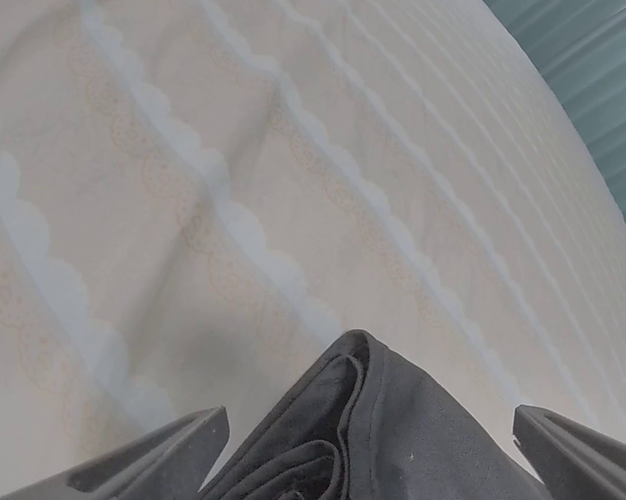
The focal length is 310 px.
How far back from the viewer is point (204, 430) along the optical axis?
0.08 m

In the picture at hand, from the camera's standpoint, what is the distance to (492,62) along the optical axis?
483 mm

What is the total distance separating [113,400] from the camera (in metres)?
0.10

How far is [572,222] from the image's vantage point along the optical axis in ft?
1.26

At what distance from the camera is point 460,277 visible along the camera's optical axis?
0.659 ft

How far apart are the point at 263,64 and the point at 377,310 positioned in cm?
17.0

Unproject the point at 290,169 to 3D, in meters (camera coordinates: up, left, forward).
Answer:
(0.043, 0.013, 0.167)

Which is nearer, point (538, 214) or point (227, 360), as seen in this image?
point (227, 360)

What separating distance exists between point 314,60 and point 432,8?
0.40 m

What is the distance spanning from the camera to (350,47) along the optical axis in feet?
0.81

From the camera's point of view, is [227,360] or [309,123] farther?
[309,123]

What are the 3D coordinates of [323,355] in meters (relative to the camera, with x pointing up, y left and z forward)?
(-0.048, -0.004, 0.137)

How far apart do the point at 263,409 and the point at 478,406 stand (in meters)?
0.14

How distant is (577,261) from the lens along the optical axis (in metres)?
0.34

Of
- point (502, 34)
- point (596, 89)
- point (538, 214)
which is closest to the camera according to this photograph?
point (538, 214)

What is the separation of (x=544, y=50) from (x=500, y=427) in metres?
1.49

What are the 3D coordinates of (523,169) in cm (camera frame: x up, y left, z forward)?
(10.9, -26.8, 34.1)

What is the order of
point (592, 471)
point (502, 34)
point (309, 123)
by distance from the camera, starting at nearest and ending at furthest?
1. point (592, 471)
2. point (309, 123)
3. point (502, 34)

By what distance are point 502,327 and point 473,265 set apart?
0.05 m

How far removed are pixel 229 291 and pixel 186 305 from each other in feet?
0.06

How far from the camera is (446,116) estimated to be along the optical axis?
0.28 m

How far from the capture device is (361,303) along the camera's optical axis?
15.6 centimetres
